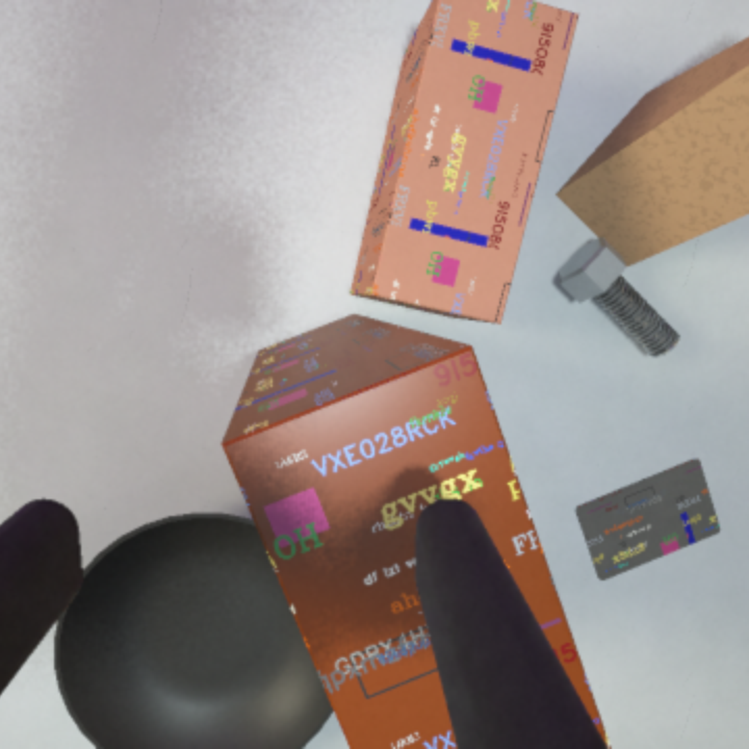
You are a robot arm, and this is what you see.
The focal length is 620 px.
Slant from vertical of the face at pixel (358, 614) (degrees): 90
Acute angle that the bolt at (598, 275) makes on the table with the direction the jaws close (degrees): 43
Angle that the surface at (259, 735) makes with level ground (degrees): 44
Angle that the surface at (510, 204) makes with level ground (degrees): 0
